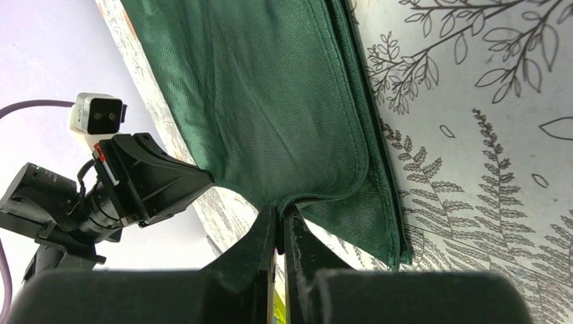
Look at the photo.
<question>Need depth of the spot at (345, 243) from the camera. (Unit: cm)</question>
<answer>Roughly 18.7 cm.</answer>
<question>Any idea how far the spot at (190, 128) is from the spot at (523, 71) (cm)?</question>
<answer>Roughly 26.8 cm.</answer>
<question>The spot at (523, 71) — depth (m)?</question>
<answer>Roughly 0.073 m.</answer>
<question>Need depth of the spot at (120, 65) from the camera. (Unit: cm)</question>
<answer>Roughly 68.7 cm.</answer>
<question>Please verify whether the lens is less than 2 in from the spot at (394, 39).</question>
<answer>No.</answer>
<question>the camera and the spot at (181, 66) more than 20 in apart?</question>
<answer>No.</answer>
